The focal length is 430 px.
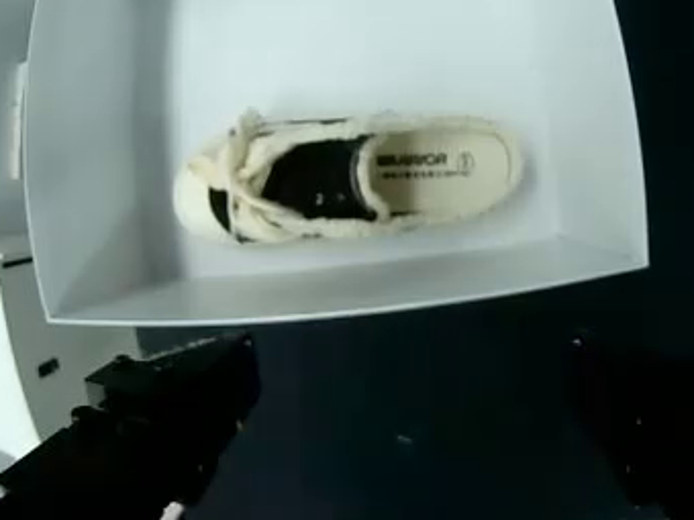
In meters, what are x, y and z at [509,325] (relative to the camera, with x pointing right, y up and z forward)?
(0.134, -0.058, 0.343)

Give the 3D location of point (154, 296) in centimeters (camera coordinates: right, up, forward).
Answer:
(-15.0, -3.3, 31.2)

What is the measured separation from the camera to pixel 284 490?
404 mm

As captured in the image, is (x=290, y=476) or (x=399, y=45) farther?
(x=290, y=476)

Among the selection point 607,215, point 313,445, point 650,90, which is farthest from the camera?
point 313,445

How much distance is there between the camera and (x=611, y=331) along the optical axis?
333 millimetres

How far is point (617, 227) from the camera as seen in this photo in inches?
8.44

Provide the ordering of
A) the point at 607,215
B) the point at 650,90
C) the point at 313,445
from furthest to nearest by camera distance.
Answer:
the point at 313,445 → the point at 650,90 → the point at 607,215

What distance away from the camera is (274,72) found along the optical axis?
0.33 meters

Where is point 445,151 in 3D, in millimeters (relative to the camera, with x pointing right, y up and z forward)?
(72, 78, 301)

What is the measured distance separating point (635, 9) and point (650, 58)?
5.0 centimetres

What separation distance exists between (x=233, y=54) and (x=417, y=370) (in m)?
0.32

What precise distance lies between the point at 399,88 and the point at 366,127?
3.22 inches

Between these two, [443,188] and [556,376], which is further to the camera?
[556,376]

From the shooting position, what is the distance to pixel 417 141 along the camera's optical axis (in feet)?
1.00

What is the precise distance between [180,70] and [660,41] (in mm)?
449

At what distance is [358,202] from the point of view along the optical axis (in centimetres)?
26.8

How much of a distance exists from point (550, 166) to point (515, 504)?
34.2 centimetres

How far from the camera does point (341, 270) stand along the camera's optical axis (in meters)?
0.33

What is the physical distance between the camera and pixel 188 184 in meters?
0.30

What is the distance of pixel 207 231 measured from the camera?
0.32 m

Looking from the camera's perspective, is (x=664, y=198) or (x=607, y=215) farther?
(x=664, y=198)

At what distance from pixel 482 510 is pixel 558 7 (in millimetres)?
464
